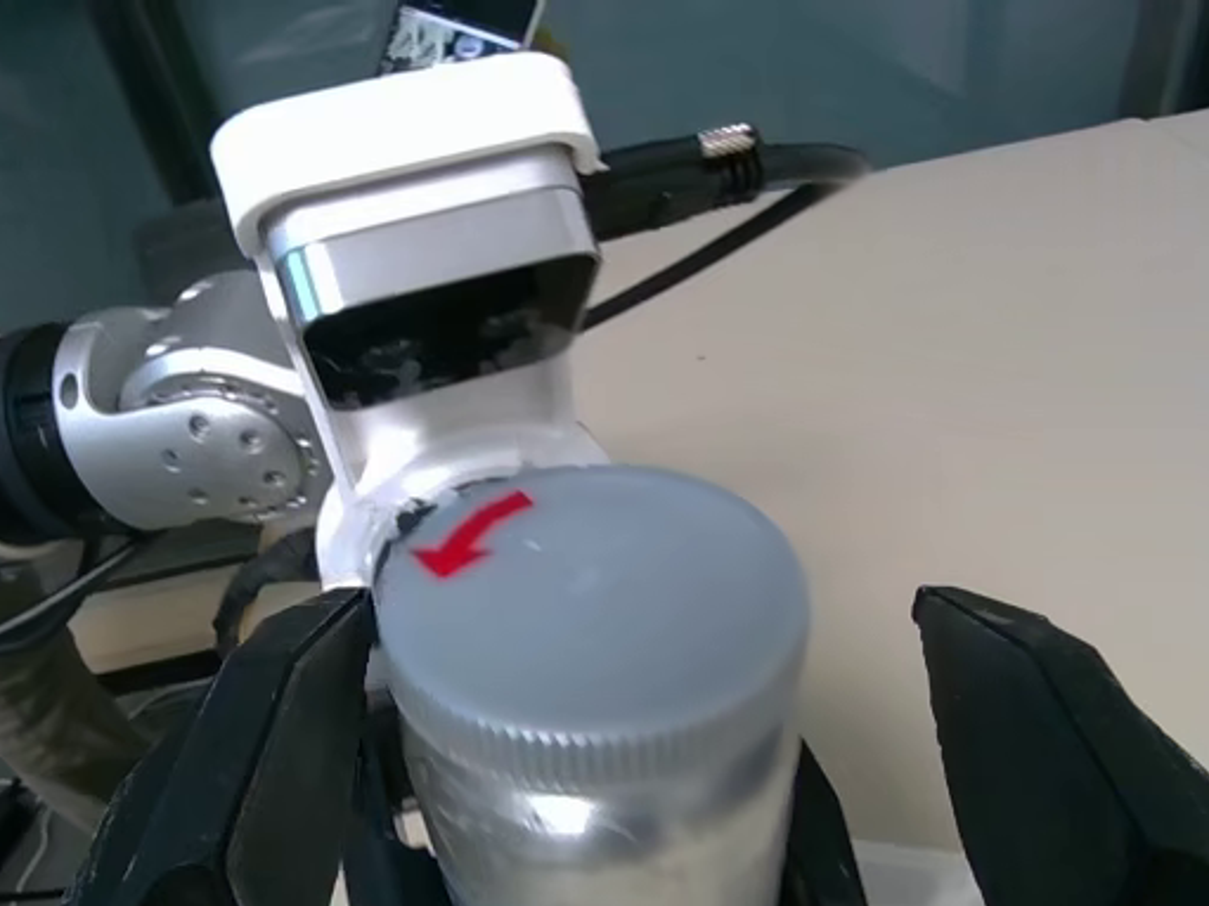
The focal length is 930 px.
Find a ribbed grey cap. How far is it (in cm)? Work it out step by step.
Location: (613, 632)
Edges: (389, 664), (802, 582)
Size in the image = √((802 - 389)² + (664 - 582)²) = 421 px
Actual size ≈ 4.8 cm
Distance from the camera = focal length × actual size / size in the image = 930 × 4.8 / 421 = 10.6 cm
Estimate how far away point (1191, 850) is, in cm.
7.3
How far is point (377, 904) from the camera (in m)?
0.140
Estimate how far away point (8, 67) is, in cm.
88.4
